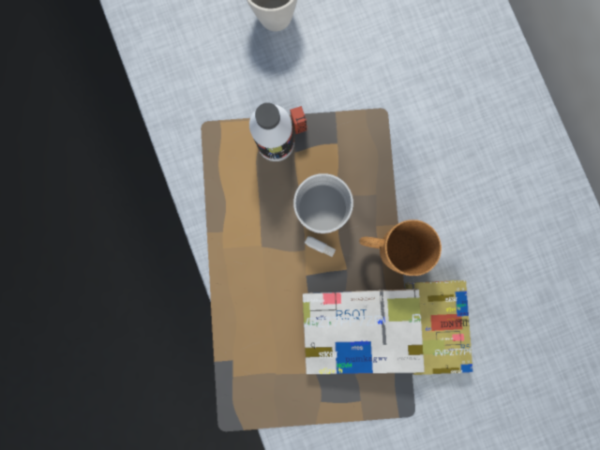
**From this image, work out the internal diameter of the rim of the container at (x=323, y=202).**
7 cm

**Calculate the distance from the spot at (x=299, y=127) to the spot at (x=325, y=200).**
11 cm

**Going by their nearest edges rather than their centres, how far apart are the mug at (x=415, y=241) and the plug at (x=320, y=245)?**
4 cm

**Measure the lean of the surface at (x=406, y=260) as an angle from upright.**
90°

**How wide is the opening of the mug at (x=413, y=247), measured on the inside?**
7 cm

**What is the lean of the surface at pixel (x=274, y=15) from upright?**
7°

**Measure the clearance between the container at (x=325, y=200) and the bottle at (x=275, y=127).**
5 cm

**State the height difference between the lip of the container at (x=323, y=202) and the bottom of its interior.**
6 cm

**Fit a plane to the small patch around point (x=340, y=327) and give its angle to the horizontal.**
9°

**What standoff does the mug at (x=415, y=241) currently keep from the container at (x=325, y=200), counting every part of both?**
3 cm

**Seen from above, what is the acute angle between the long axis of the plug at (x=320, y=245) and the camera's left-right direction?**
27°

